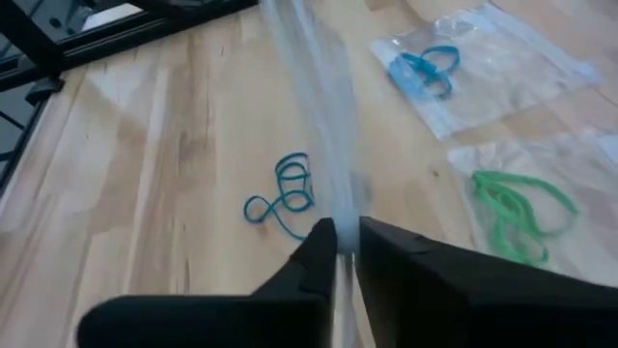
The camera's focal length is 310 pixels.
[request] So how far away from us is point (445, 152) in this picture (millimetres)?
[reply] I'd say 265 mm.
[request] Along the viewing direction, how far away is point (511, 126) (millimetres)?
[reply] 265 mm from the camera.
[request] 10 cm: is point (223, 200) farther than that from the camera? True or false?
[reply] true
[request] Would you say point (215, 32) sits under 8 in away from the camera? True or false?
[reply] false
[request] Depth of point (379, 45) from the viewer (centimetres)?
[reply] It's about 36.4 cm away.
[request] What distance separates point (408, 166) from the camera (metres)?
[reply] Approximately 0.265 m.
